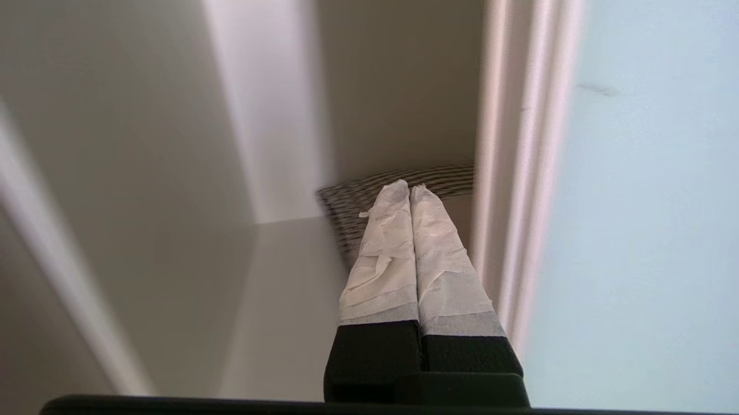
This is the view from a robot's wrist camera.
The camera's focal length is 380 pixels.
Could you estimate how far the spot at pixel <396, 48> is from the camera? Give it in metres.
0.624
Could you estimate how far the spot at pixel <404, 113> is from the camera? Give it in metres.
0.666
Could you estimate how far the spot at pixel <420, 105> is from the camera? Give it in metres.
0.663
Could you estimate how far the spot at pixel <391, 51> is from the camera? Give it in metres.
0.626
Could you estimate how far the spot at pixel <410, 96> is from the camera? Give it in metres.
0.657
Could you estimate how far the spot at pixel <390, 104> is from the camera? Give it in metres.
0.650
